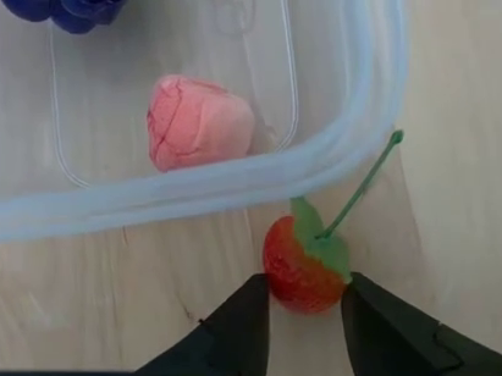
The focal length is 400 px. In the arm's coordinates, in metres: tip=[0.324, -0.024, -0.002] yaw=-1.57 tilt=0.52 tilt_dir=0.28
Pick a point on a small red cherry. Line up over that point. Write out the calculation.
Small red cherry: at (301, 275)
Going straight down, the gripper lands at: (304, 288)
Offset right in the picture ≈ -0.001 m
Offset up in the picture ≈ 0.004 m
Picture right, in the arm's axes = (cos(yaw), sin(yaw)) = (cos(-1.57), sin(-1.57)) = (0.001, -1.000)
Picture up, in the arm's axes = (-sin(yaw), cos(yaw)) = (1.000, 0.001)
Move = offset right × picture right + offset up × picture up = -0.001 × (0.001, -1.000) + 0.004 × (1.000, 0.001) = (0.004, 0.001) m
New position = tip + move = (0.324, -0.024) + (0.004, 0.001) = (0.328, -0.023) m
Distance to move = √(0.004² + 0.001²) = 0.004 m
Already lined up (within 0.02 m)? 0.004 < 0.02, so yes
